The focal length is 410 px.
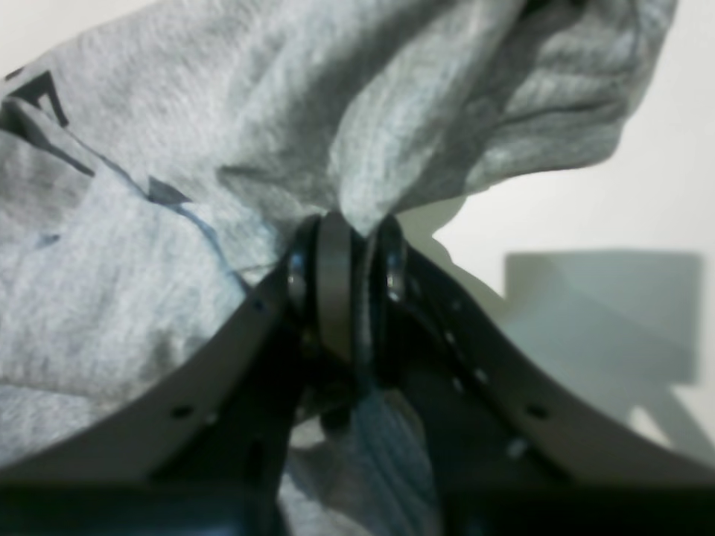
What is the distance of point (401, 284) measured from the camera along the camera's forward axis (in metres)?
0.086

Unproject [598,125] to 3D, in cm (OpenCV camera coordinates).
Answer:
(6.0, -3.6, 9.7)

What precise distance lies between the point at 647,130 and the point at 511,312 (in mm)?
59

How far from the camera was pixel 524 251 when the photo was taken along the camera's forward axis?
0.375 ft

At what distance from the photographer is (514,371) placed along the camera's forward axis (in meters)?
0.065

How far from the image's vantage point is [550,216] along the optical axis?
0.360ft

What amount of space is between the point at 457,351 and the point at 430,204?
0.063 metres

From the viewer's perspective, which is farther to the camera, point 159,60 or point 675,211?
point 159,60

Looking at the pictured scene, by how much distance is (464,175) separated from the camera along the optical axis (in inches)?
4.32

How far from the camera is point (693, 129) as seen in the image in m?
0.094

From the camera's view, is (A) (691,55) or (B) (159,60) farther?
(B) (159,60)

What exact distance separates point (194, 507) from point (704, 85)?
129mm

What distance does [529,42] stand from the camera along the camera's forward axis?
0.304 feet

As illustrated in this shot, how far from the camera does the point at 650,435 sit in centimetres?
11.1

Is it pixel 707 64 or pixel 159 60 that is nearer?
pixel 707 64

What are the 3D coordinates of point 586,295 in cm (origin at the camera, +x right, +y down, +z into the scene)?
(6.4, 0.8, 11.0)

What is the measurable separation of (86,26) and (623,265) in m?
0.206

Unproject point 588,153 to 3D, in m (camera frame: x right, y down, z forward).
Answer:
(0.060, -0.029, 0.101)

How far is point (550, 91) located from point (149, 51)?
122 mm

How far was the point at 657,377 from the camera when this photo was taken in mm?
107

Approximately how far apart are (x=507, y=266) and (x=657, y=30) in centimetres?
6.7
